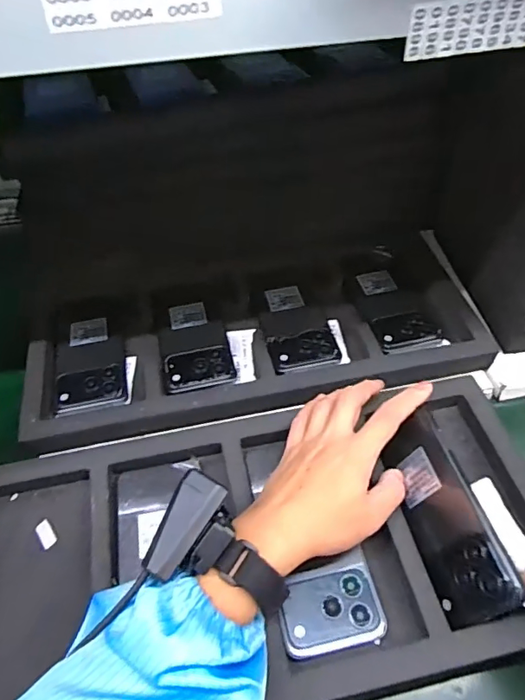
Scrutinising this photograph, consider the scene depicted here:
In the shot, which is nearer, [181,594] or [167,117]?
[181,594]

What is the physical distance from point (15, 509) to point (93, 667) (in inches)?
7.47

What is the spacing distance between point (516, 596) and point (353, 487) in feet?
0.393

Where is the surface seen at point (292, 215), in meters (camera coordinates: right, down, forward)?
(0.036, -0.161, 0.590)

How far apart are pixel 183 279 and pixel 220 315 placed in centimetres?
6.4

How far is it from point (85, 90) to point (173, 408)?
366 mm

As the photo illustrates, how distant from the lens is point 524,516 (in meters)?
0.406

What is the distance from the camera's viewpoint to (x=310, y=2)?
26.8 cm

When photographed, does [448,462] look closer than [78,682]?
No

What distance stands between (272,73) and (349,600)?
1.694 ft

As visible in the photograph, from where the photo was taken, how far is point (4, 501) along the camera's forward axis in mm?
430

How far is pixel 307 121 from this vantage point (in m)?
0.555

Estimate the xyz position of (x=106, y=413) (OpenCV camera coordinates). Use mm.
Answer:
(-152, 62, 479)

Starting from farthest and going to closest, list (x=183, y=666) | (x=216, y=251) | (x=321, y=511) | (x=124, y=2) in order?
(x=216, y=251) > (x=321, y=511) > (x=183, y=666) > (x=124, y=2)

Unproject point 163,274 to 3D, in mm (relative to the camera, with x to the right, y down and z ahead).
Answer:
(-116, -88, 577)

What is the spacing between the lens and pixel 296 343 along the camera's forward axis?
52.9 cm

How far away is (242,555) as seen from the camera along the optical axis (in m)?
0.325

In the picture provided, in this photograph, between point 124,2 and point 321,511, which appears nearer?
point 124,2

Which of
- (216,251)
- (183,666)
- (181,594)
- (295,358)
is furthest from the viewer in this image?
(216,251)

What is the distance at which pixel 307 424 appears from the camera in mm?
424

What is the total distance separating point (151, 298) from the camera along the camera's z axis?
572 millimetres

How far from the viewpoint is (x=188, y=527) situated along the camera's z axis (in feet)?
1.036

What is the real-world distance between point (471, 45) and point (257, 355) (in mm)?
325
